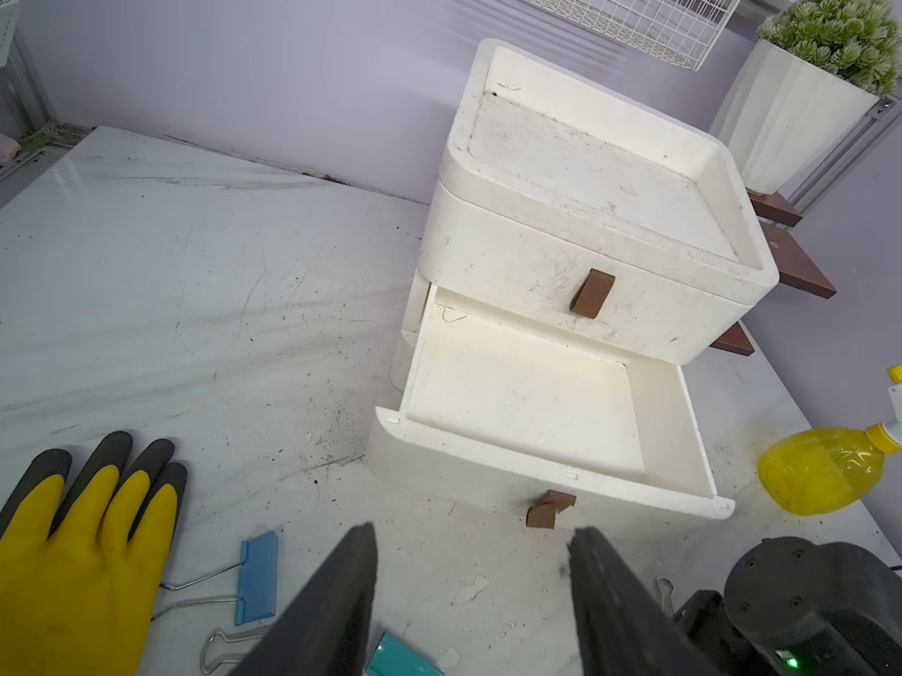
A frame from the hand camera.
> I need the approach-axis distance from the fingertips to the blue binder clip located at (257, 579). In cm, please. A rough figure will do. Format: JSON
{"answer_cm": 11}
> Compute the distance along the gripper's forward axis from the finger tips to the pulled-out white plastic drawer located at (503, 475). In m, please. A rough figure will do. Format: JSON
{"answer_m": 0.12}
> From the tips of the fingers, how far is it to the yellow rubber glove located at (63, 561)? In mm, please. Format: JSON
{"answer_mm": 312}
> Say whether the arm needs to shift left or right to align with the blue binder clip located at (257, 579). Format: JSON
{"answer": "left"}
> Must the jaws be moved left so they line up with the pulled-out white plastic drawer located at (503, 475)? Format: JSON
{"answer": false}
